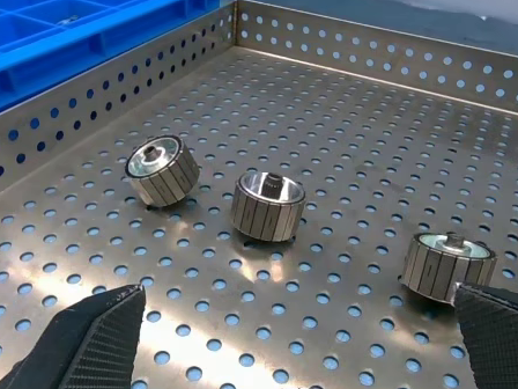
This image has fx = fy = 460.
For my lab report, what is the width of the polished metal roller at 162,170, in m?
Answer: About 0.038 m across.
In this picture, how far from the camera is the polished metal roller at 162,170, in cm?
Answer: 24.7 cm from the camera.
